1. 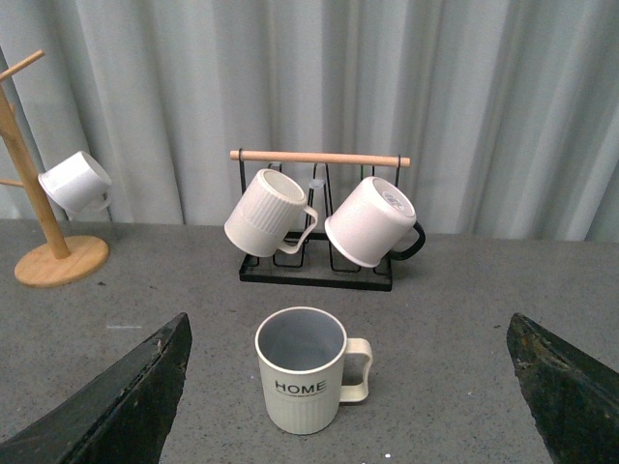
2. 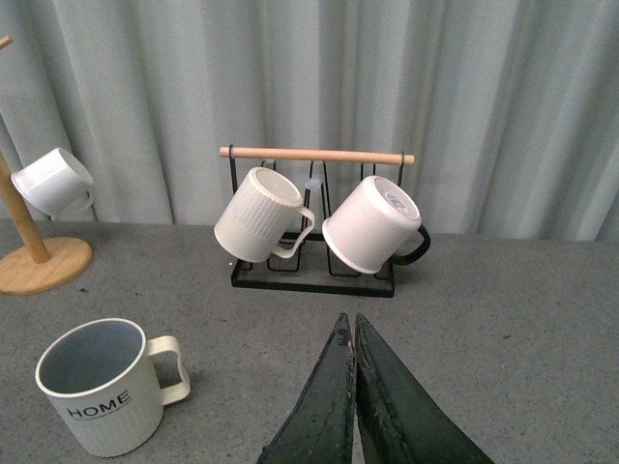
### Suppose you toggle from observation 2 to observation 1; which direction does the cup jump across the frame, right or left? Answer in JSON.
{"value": "right"}

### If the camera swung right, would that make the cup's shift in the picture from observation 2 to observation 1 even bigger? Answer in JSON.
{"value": "no"}

